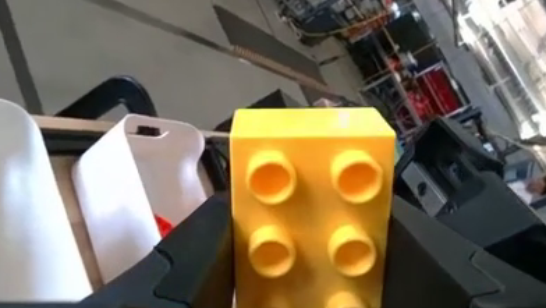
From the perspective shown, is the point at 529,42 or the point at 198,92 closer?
the point at 198,92

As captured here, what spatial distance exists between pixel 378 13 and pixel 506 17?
133.1cm

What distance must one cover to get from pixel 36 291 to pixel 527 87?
16.758 feet

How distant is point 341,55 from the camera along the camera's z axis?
5.41 metres

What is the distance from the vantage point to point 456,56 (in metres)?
4.93

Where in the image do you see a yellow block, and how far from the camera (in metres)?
(312, 218), 0.092 metres

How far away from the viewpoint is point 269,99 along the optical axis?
2570 mm

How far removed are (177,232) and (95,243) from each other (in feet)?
1.23

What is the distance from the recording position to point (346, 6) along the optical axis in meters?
5.23

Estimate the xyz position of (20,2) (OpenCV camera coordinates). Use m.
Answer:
(-1.029, -0.618, 1.781)

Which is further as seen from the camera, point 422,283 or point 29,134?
point 29,134

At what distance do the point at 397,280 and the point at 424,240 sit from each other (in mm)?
10

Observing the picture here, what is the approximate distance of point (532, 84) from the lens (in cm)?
452.5

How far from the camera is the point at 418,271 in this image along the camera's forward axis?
0.08 meters

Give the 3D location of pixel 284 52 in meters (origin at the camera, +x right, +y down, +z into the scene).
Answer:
(0.129, -1.129, 4.974)

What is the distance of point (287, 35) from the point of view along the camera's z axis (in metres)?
5.14

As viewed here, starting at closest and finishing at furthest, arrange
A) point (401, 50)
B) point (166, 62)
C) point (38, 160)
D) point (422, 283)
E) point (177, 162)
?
point (422, 283)
point (38, 160)
point (177, 162)
point (166, 62)
point (401, 50)

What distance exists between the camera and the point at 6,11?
168.6cm
